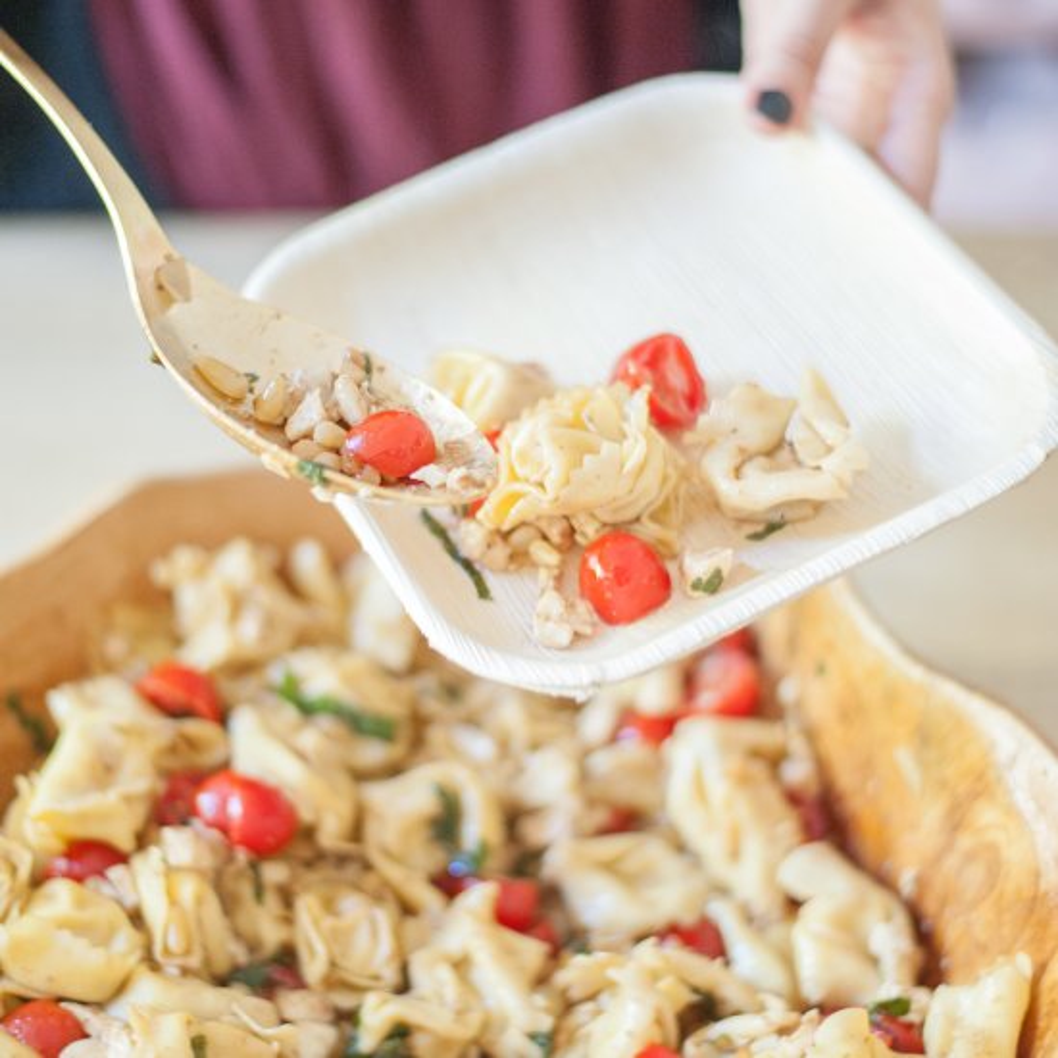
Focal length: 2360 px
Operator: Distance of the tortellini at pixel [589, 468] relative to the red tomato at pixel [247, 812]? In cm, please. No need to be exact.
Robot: approx 12 cm
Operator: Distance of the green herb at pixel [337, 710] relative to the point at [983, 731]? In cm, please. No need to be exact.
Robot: approx 16 cm
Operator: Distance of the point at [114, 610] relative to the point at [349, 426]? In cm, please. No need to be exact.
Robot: approx 14 cm
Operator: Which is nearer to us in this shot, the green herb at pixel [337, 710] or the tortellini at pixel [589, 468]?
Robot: That's the tortellini.
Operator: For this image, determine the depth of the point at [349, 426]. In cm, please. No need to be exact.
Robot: 47 cm from the camera.
